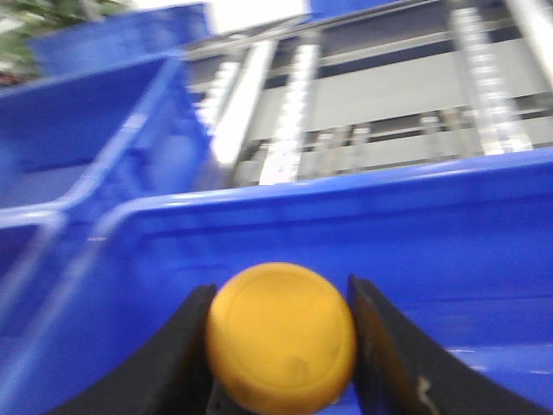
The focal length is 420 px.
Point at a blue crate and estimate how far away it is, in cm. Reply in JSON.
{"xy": [89, 47], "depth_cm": 145.1}
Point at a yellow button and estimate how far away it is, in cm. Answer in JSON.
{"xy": [281, 333], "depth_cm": 9.5}
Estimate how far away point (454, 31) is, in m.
0.782
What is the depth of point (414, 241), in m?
0.327
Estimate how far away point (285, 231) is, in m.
0.338
